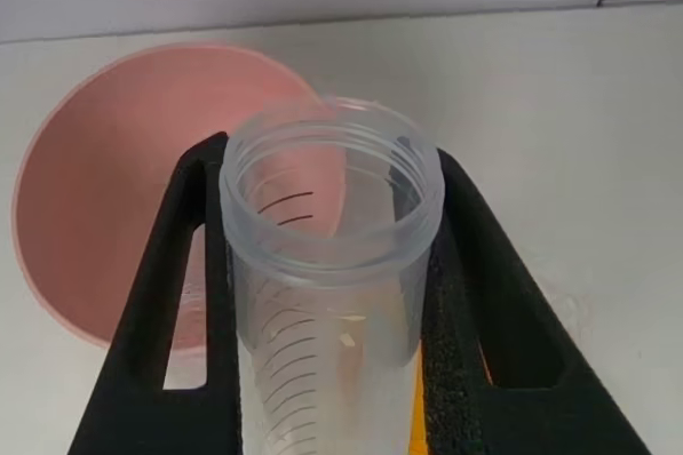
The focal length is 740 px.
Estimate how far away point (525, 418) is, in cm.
7.4
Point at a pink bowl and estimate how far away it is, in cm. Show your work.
Position in the image: (179, 92)
Opposite edges: (30, 286), (230, 46)
Apparent span = √((230 - 30)² + (286 - 46)²) = 312 px
True span ≈ 14.3 cm
Depth = focal length × true span / apparent span = 740 × 14.3 / 312 = 33.9 cm
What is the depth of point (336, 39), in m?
0.435
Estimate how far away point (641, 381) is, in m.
0.330
